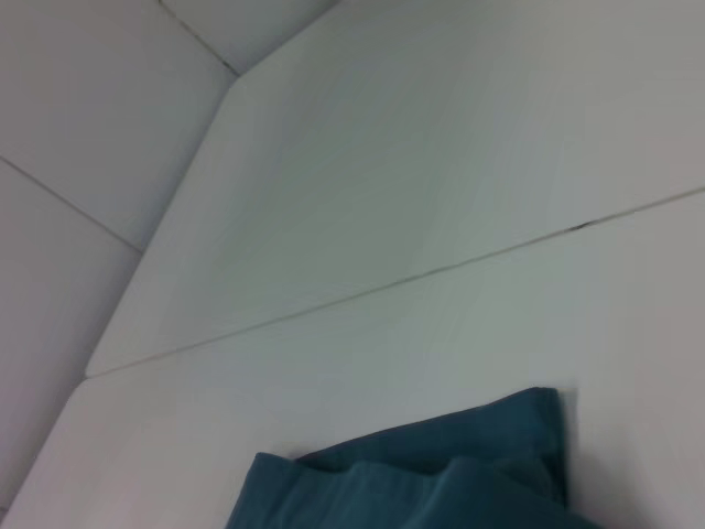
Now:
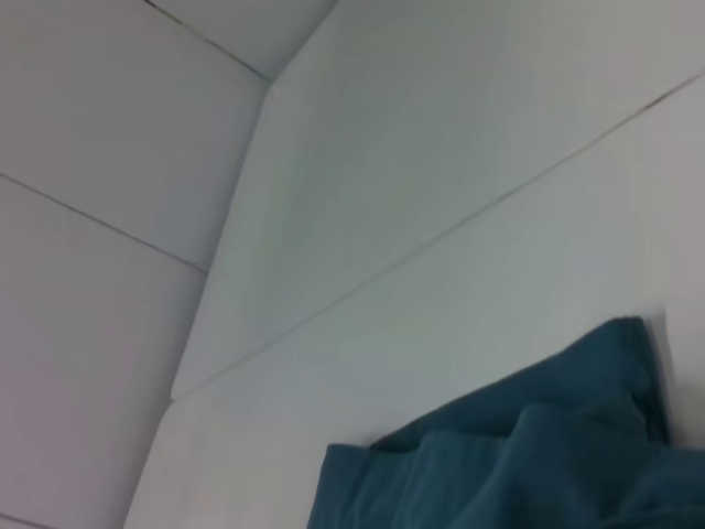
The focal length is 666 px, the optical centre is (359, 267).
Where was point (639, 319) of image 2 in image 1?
[554, 391]
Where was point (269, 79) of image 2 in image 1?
[236, 73]
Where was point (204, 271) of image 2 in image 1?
[138, 251]
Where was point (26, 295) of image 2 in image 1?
out of view
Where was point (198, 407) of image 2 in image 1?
[116, 389]
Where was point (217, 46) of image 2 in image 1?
[188, 29]
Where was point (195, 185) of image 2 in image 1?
[143, 164]
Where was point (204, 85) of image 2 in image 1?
[168, 65]
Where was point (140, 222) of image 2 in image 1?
[81, 191]
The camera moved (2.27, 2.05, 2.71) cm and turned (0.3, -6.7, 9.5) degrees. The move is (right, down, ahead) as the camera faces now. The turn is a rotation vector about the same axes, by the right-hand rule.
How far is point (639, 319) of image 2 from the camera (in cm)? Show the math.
Match in image 1: (554, 391)
Lens distortion: small
With the camera's turn undone = (554, 391) rotated by (-0.3, 6.7, -9.5) degrees = (661, 358)
Shift in y = 358 − 319 = 39 px
Pixels from centre = 358 − 267 = 91 px
Depth = (focal length × move down − pixels from centre × move ahead) / shift = (666 × 2.05 − 91 × 2.71) / 39 = (1365.3 − 246.61) / 39 = 1118.69 / 39 = 28.7 cm
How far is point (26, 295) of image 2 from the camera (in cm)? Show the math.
Match in image 1: out of view, so can't triangulate
Estimated depth ≈ 84.6 cm
